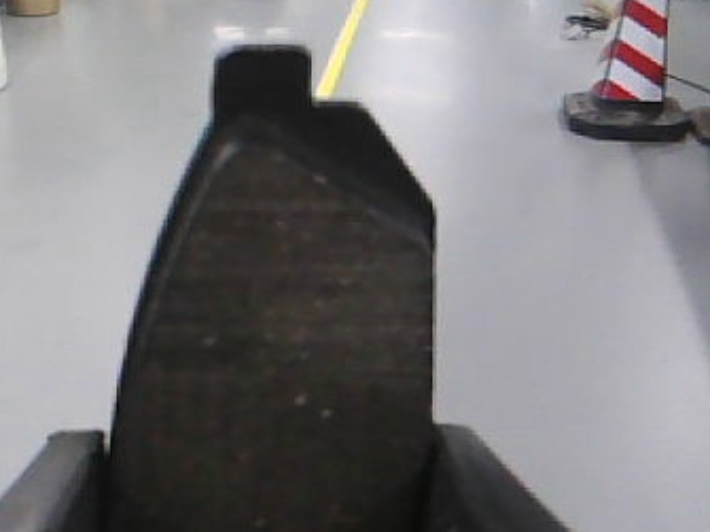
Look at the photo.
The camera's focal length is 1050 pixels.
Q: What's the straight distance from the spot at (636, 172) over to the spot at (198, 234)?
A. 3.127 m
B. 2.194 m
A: A. 3.127 m
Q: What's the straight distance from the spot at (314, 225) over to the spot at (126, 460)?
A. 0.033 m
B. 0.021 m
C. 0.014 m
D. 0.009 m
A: A. 0.033 m
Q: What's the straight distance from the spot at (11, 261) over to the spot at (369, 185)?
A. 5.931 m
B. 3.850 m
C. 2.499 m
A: C. 2.499 m
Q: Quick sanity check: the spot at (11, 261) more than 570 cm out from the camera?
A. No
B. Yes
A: A. No
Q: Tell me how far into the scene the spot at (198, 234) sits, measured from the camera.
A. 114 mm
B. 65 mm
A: A. 114 mm
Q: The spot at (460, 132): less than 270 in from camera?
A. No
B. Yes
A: B. Yes
